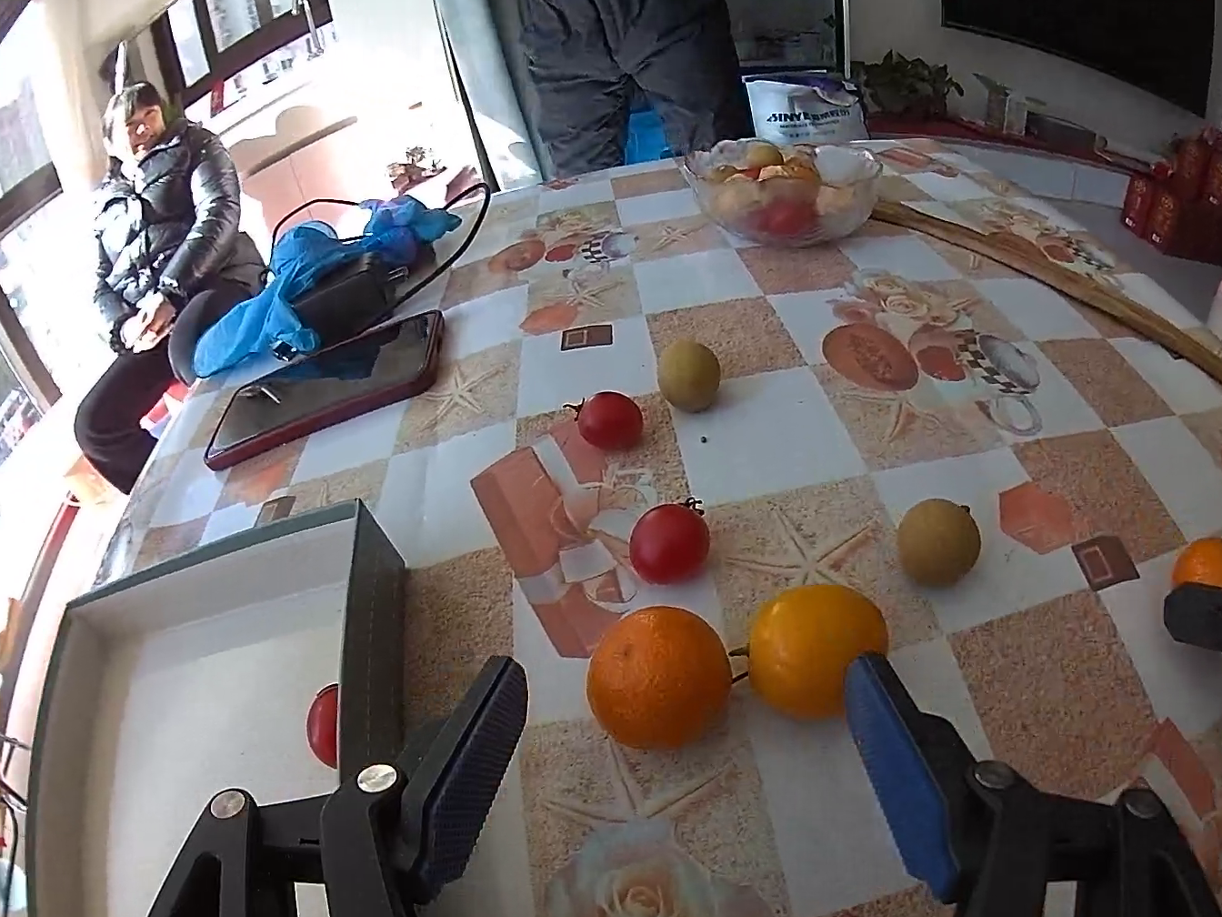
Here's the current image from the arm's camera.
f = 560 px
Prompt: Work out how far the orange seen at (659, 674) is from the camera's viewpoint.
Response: It's 12.3 cm away.

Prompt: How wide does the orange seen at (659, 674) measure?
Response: About 3.3 cm, judging by the image.

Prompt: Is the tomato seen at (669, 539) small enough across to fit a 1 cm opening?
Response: no

